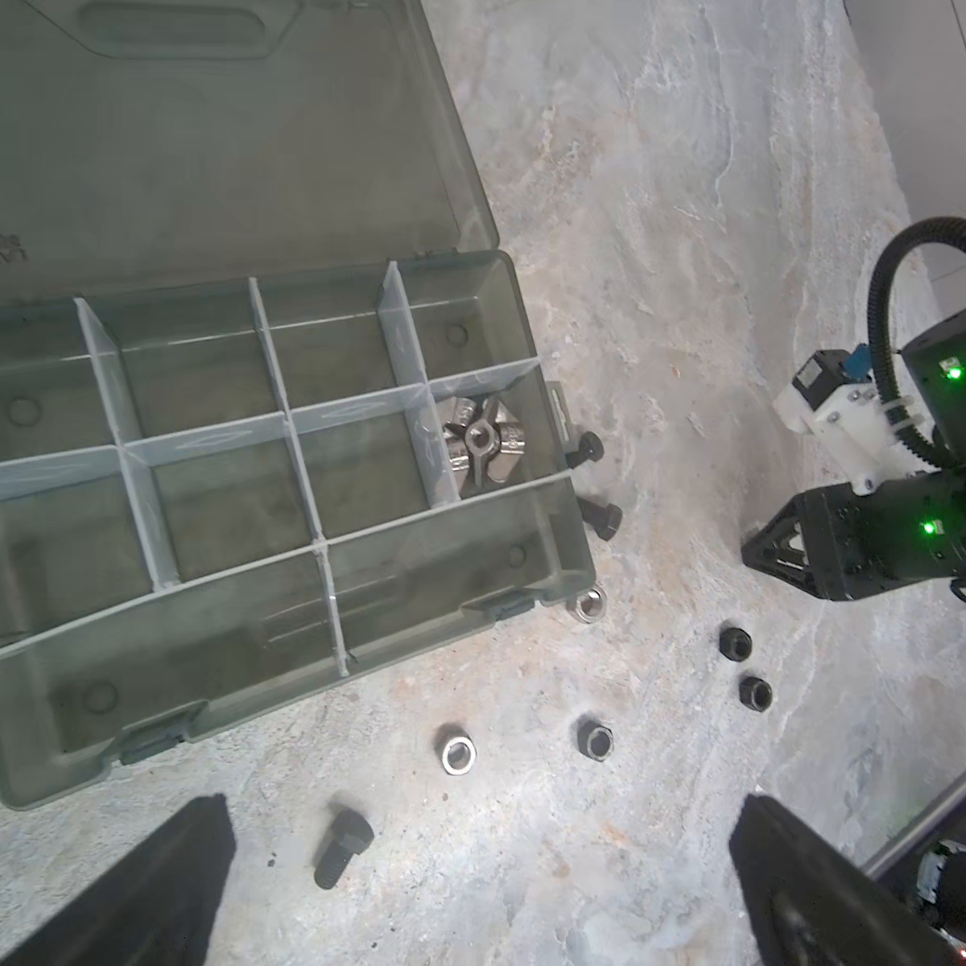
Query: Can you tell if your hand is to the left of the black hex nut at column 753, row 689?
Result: yes
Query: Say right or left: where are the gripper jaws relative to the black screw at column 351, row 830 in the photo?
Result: right
